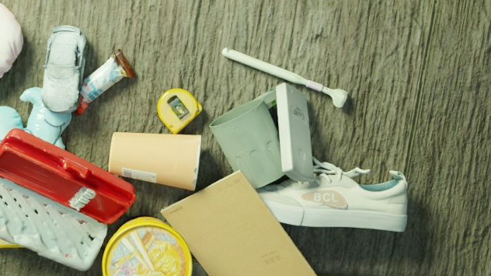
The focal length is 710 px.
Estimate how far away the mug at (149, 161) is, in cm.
99.3
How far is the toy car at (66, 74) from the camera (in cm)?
97.3
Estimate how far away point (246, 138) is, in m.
0.956
